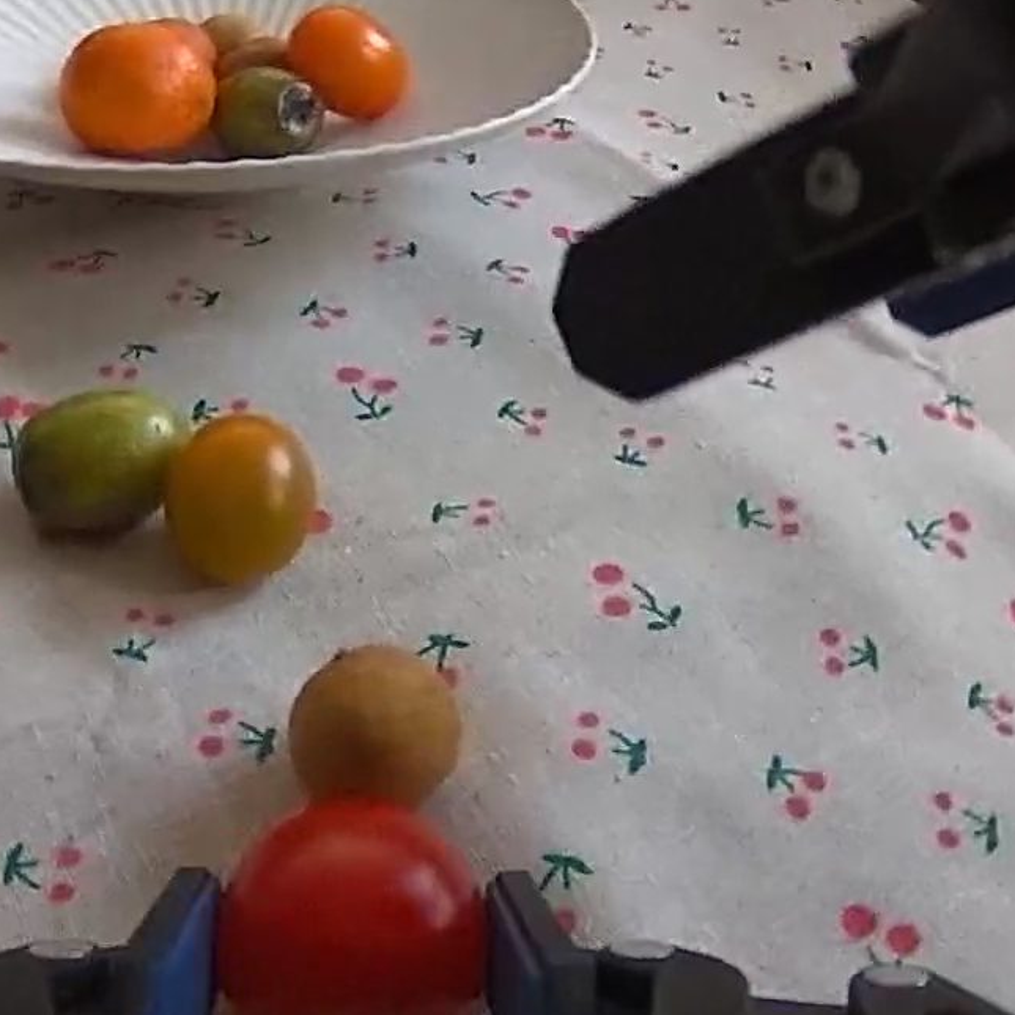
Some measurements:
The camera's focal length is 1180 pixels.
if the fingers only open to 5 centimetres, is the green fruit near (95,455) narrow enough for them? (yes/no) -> Yes
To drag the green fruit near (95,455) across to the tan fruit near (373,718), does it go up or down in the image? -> down
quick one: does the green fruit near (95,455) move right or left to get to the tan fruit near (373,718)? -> right
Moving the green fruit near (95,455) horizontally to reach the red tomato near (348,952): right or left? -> right
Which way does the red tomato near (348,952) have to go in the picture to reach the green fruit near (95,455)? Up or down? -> up
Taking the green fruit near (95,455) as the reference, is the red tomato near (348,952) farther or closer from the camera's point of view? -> closer
